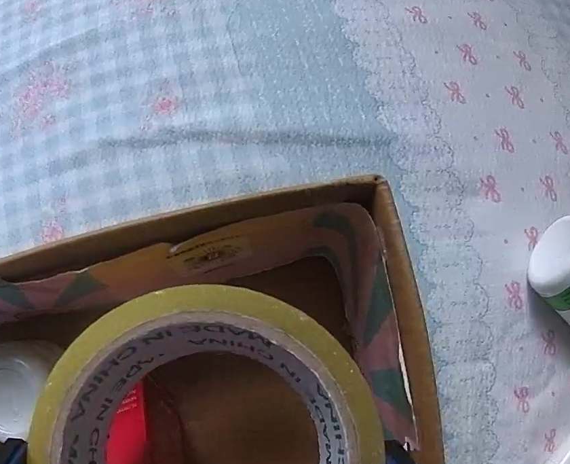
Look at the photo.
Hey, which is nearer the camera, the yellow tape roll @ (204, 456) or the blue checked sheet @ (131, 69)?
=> yellow tape roll
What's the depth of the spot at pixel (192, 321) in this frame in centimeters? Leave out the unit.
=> 9.7
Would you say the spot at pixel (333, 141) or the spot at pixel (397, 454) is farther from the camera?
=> spot at pixel (333, 141)
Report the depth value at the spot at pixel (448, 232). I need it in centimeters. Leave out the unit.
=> 21.9
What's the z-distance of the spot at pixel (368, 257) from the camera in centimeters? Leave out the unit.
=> 14.1
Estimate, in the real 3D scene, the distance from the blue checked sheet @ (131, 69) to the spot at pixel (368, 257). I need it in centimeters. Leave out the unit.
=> 18.7
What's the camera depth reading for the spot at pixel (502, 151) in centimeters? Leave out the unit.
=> 22.6
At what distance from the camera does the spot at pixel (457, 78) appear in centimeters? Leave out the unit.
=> 23.4
